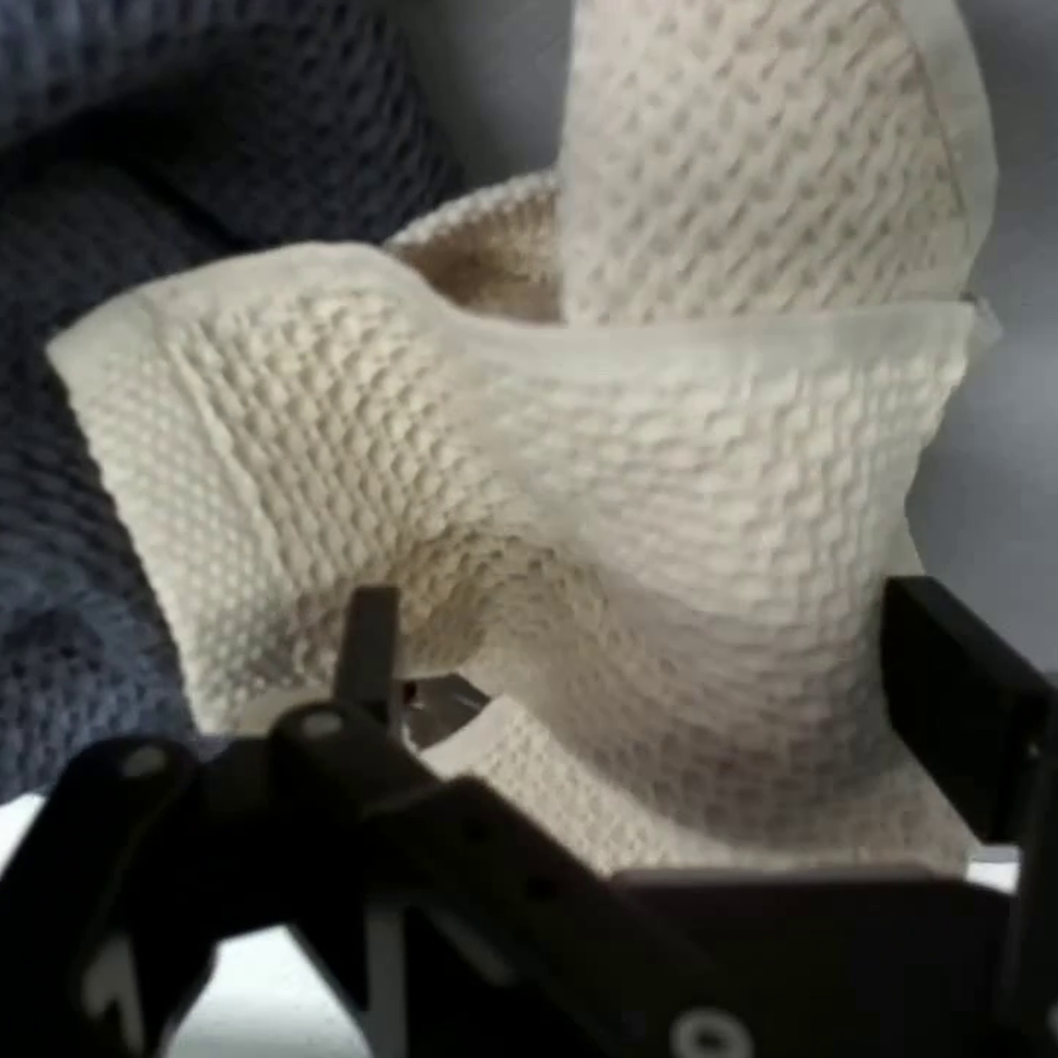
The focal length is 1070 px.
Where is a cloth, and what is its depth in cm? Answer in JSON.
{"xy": [573, 416], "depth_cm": 13.3}
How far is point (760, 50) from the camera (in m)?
0.118
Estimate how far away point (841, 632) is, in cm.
14.1
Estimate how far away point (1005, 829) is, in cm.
12.6
